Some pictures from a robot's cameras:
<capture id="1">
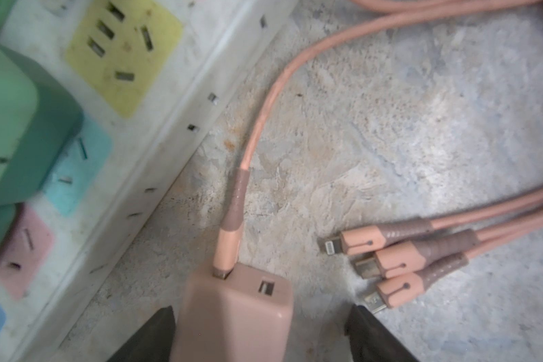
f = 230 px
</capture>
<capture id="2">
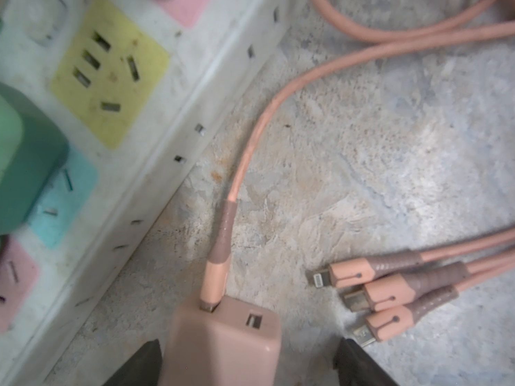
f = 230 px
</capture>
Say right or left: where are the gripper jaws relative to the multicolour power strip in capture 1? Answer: right
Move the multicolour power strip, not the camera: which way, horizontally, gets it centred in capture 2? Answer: right
